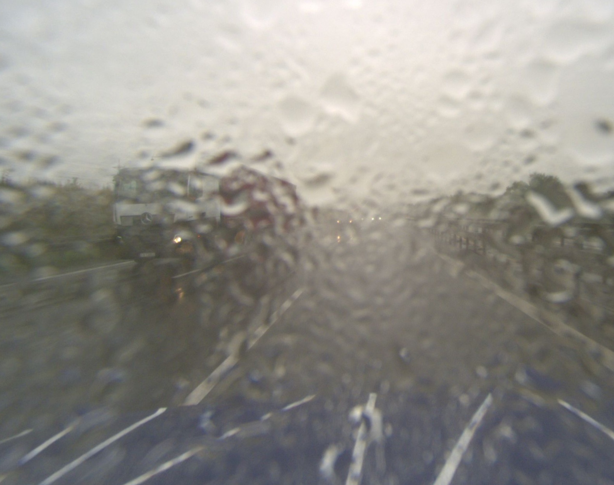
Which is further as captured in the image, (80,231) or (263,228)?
(80,231)

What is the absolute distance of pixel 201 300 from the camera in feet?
25.2

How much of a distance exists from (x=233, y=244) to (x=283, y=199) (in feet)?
28.9

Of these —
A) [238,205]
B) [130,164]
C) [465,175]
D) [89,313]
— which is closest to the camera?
[465,175]

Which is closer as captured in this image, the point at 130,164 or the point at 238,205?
the point at 130,164

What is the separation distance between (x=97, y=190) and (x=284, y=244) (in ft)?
61.1

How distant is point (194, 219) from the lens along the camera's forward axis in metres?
12.8

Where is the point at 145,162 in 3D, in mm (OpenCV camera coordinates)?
(-5167, -2712, 12782)

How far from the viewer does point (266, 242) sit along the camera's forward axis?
19.2 meters

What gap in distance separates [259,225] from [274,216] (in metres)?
2.74

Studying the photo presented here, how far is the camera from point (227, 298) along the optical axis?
25.9ft

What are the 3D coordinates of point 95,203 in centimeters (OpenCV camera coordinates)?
(-1374, -279, 2678)

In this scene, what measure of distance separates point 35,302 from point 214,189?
6.89m

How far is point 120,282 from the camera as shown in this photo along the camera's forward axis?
1048cm

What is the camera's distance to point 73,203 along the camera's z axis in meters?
25.1

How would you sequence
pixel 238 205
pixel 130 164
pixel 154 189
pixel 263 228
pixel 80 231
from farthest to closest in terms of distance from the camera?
1. pixel 80 231
2. pixel 263 228
3. pixel 238 205
4. pixel 154 189
5. pixel 130 164

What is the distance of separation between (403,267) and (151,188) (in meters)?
9.67

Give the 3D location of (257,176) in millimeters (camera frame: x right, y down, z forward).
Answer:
(-2337, -3492, 18889)

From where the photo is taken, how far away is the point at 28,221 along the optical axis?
67.3 feet

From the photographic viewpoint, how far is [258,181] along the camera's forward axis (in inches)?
745

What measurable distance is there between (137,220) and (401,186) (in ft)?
36.8

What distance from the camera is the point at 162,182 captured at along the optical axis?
45.7 ft

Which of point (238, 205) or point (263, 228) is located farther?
point (263, 228)
